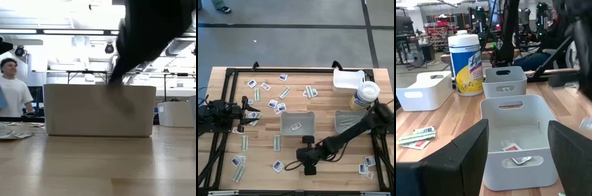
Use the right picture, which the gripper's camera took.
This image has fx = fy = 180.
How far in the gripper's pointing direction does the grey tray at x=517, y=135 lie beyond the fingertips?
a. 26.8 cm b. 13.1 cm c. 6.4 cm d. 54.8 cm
a

